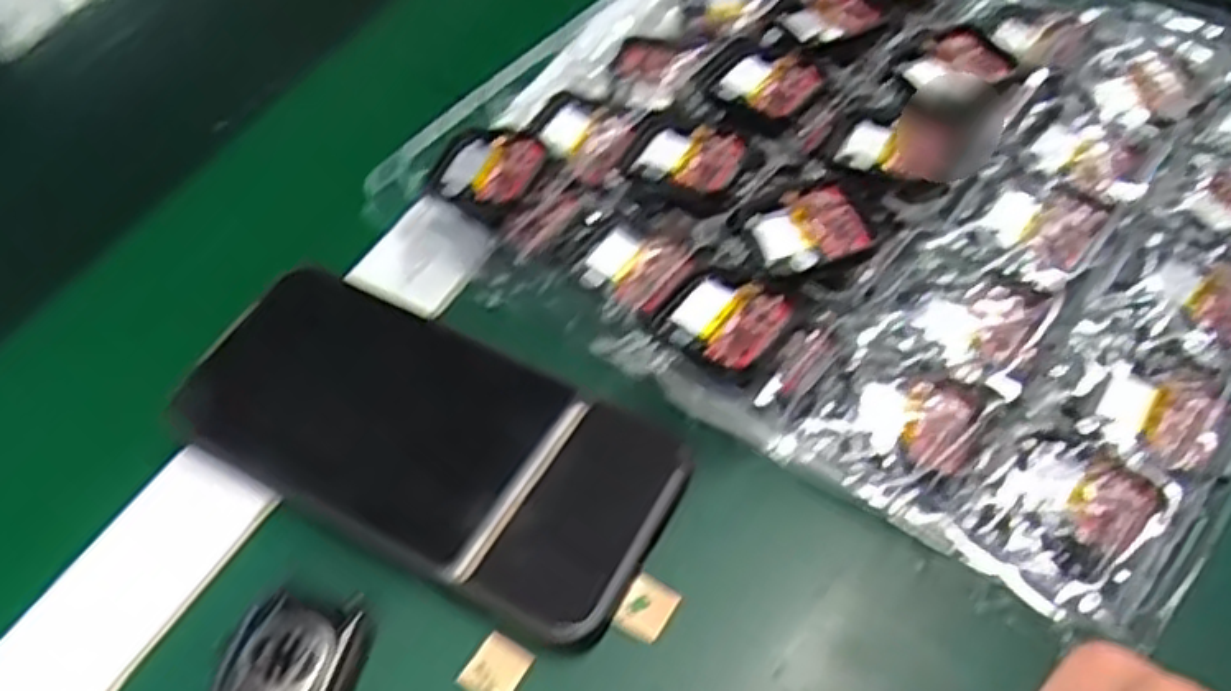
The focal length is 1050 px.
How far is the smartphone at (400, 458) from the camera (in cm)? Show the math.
Edges: (233, 325), (644, 562)
Real size across the view ≈ 15.0 cm
Size in pixels = sqrt((644 - 233)^2 + (562 - 325)^2) = 474 px
Depth = focal length * real size / size in pixels = 1050 * 15.0 / 474 = 33.2 cm
